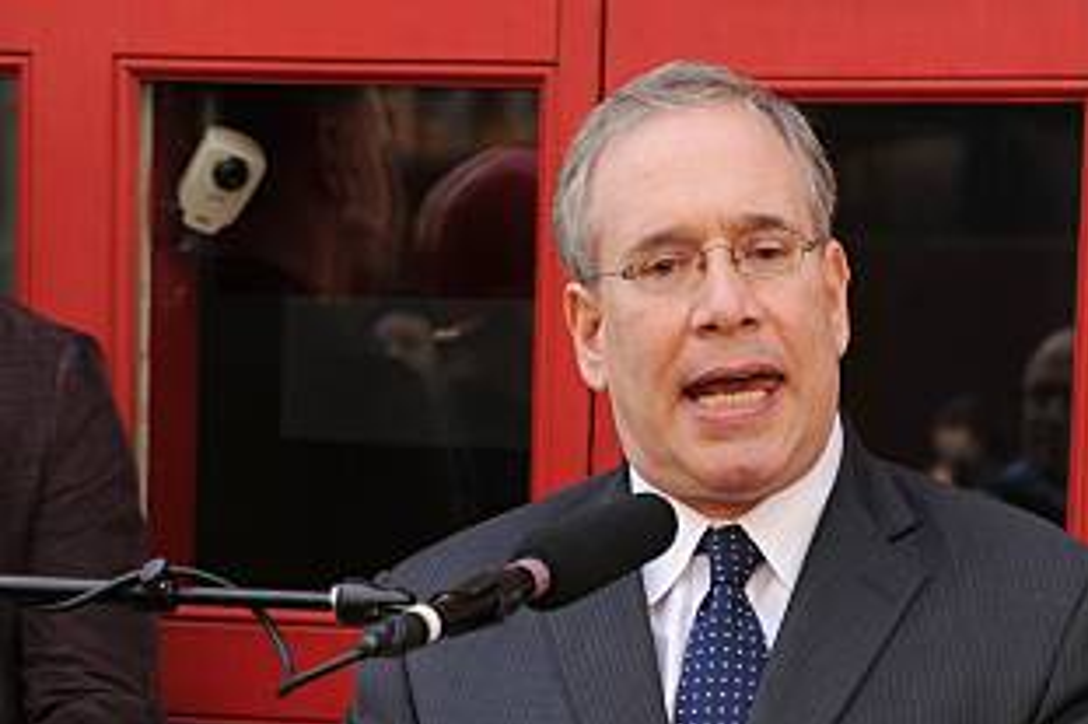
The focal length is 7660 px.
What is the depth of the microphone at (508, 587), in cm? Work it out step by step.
Edge pixels: (363, 657), (674, 510)
True size parallel to the image plane ≈ 19.1 cm
Apparent size = √((674 - 363)² + (657 - 510)²) = 344 px
Distance from the camera = focal length × true size / apparent size = 7660 × 19.1 / 344 = 425.3 cm
